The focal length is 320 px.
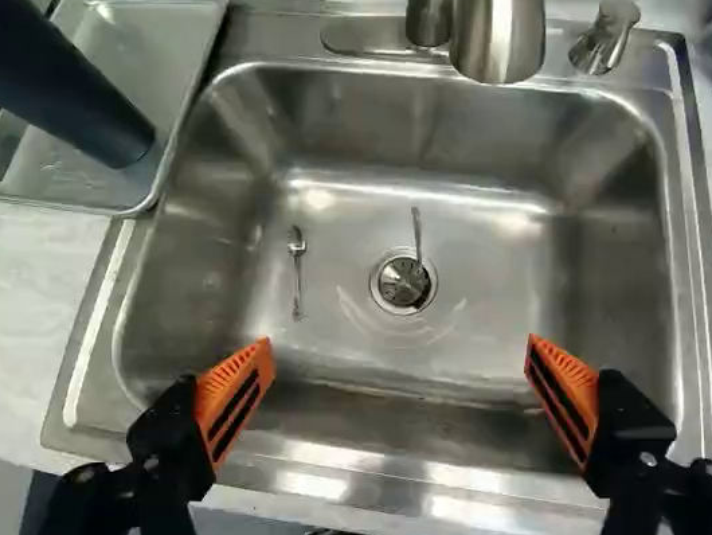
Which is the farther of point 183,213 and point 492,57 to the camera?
point 183,213

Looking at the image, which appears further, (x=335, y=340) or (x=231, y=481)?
(x=335, y=340)

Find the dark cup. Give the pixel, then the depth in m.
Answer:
(55, 77), 0.289 m

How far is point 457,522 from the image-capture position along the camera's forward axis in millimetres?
258

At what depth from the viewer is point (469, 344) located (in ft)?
1.620

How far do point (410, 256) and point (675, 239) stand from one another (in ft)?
1.142

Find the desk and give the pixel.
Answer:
(14, 264)

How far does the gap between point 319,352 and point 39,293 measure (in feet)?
1.092

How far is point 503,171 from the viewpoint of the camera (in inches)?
19.33

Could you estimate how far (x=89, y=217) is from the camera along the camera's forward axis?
38.7 cm

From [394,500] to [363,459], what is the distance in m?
0.042

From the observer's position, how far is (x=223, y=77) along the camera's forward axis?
417 millimetres

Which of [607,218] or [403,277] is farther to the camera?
[403,277]

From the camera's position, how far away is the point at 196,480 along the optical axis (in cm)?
12.4

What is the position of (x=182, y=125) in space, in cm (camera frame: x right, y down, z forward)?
(-18.8, -15.5, 37.8)

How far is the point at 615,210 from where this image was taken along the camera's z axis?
368mm

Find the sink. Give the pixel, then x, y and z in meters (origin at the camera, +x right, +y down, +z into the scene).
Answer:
(492,252), at (0.232, -0.026, 0.523)

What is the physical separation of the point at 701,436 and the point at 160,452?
1.312ft

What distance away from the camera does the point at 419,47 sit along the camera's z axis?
367mm

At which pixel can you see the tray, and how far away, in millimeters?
(157, 35), 443 millimeters

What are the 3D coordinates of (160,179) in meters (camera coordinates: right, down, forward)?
(-0.198, -0.090, 0.357)
